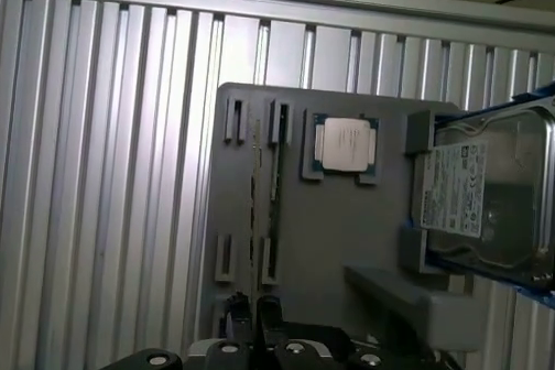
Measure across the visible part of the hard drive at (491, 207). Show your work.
Physical size: about 10.3 cm
Edges: (491, 109), (491, 276)
Apparent size = 276 - 109 = 167 px
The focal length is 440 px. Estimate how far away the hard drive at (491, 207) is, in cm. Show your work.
Depth = focal length * physical size / apparent size = 440 * 10.3 / 167 = 27.1 cm
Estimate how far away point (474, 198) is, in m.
0.271
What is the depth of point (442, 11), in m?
0.372
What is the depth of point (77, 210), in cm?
35.8
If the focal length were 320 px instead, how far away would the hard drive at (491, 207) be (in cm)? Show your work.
Depth = focal length * physical size / apparent size = 320 * 10.3 / 167 = 19.7 cm
